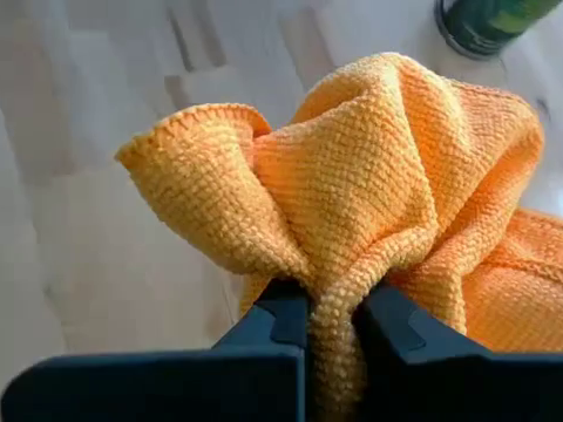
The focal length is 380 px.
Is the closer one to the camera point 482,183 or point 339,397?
point 339,397

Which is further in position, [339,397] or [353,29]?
[353,29]

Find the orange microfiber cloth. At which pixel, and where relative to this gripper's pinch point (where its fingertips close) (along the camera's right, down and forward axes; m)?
(389,199), offset (0.009, -0.021, -0.026)

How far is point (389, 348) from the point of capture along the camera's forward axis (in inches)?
2.48

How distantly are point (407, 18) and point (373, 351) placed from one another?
0.300m

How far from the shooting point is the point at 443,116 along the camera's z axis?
92mm

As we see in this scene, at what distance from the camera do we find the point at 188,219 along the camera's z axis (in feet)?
0.269

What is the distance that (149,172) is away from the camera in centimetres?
8.2

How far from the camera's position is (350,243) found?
0.081 meters

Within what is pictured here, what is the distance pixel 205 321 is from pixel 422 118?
0.178 metres

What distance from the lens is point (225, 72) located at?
0.845ft

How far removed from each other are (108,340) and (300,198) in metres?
0.179

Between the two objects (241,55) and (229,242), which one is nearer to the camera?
(229,242)

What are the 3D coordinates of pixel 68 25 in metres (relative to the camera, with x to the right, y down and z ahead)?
(-0.135, -0.118, 0.244)

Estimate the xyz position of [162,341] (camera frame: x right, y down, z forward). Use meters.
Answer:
(-0.068, 0.075, 0.218)

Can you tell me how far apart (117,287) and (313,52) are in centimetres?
20.5

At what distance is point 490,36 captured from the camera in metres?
0.279

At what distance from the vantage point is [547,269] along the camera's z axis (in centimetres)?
9.4
